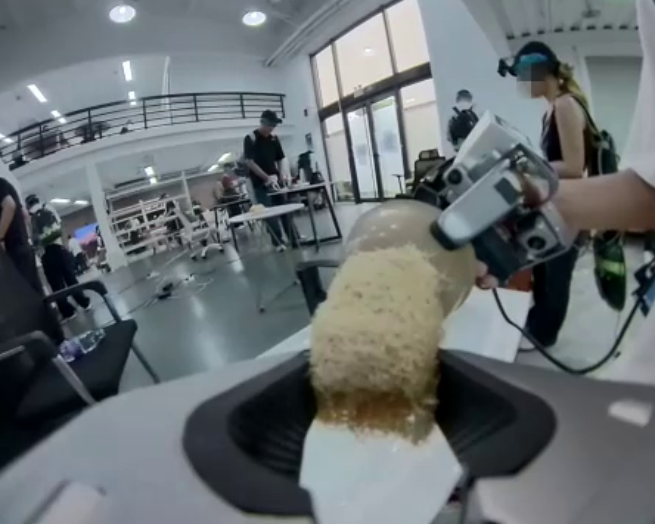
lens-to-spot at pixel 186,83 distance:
13.2 feet
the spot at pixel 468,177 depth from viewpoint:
0.6 feet
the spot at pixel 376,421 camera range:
0.3 feet
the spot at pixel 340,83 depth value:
14.4 feet
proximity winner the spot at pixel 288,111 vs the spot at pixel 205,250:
the spot at pixel 205,250
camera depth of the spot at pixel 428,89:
10.1 feet
